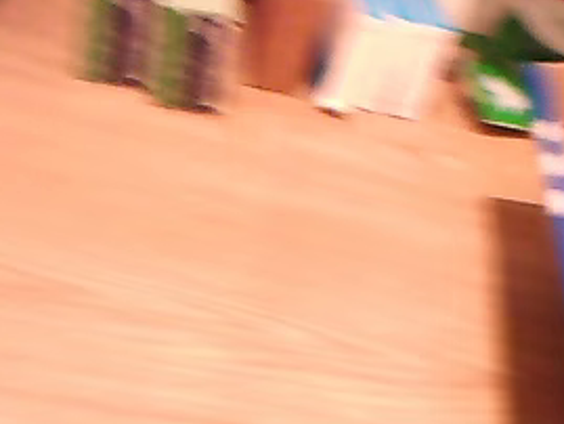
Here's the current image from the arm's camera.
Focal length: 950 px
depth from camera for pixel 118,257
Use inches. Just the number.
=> 14.3
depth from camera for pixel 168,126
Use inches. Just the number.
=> 17.7
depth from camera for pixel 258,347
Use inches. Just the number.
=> 13.1
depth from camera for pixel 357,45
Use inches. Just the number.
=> 18.9
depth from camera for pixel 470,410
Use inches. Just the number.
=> 12.7
